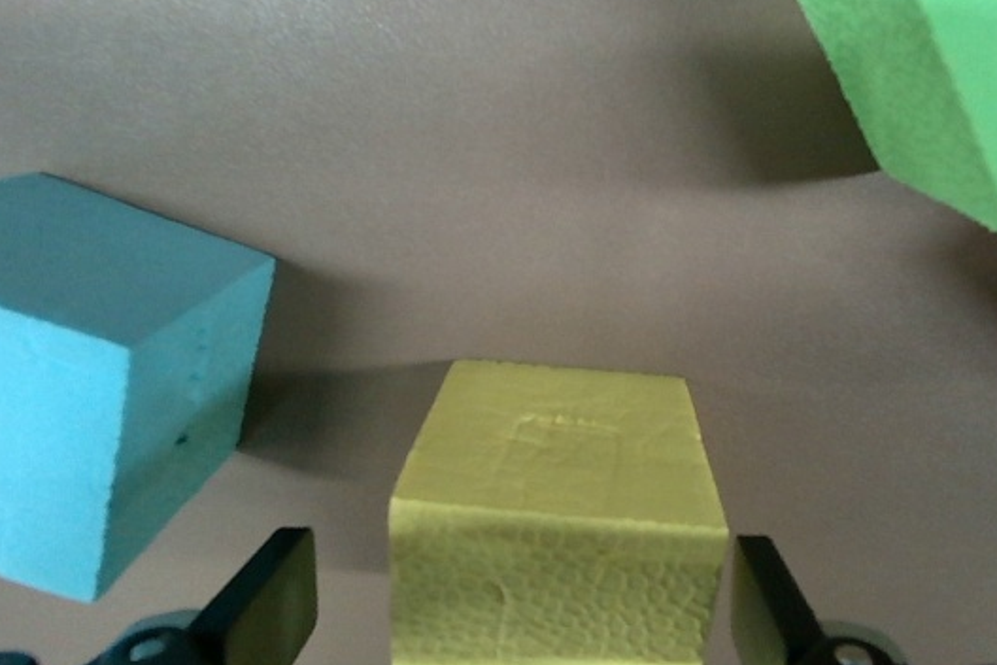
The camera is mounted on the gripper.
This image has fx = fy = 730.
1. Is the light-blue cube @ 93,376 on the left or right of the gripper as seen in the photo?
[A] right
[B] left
[B] left
